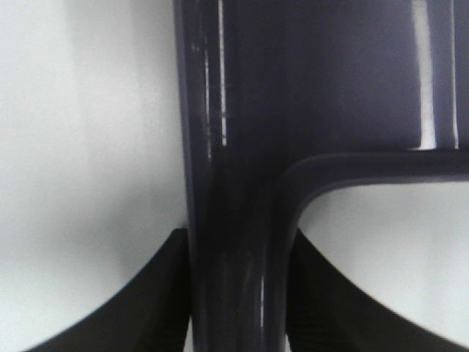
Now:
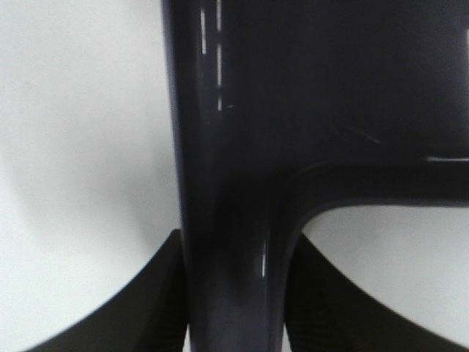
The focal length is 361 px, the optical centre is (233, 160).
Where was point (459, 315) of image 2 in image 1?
[412, 299]
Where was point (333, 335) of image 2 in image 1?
on the gripper
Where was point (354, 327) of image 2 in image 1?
on the gripper
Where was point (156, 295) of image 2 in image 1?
on the gripper
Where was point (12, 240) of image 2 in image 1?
out of view
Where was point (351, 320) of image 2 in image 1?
on the gripper
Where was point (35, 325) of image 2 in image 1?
out of view
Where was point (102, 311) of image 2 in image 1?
on the gripper
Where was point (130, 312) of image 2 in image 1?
on the gripper
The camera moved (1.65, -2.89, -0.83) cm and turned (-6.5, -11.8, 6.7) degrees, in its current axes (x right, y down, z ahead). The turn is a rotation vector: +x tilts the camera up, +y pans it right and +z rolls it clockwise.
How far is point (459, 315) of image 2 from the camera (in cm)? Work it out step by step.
In image 1: (412, 299)
Lens distortion: small
With the camera's turn undone = (412, 299) rotated by (6.5, 11.8, -6.7) degrees = (523, 241)
Shift in y = 241 − 315 = -74 px
Pixels from centre = 241 − 160 = 81 px
Depth = (focal length × move down − pixels from centre × move ahead) ÷ shift = (361 × (-2.89) − 81 × (-0.83)) ÷ (-74) = (-1043.29 − (-67.23)) ÷ (-74) = -976.06 ÷ (-74) = 13.2 cm
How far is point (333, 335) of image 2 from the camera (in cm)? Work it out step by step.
In image 1: it moves with the camera, so can't triangulate
Depth by eye ≈ 7.3 cm
